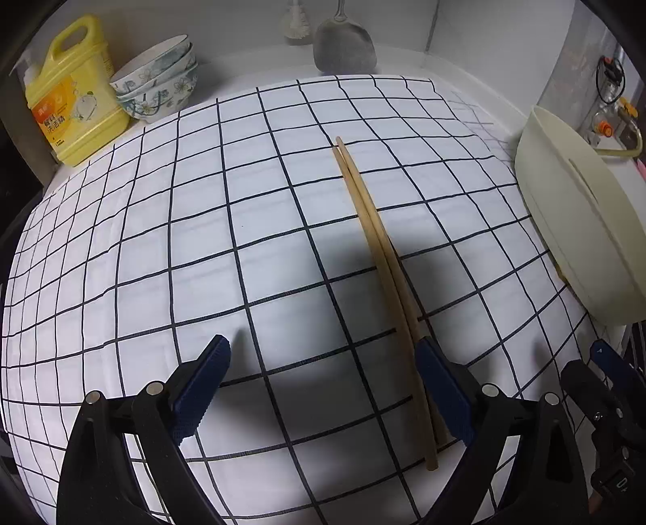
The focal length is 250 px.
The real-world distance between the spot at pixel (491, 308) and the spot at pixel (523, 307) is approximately 3.5 cm.
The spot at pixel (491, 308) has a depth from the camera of 13.6 cm.
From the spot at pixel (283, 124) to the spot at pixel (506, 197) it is 22.8 cm.
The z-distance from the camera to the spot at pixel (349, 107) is 22.3 cm.
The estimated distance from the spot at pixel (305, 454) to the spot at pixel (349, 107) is 29.7 cm.
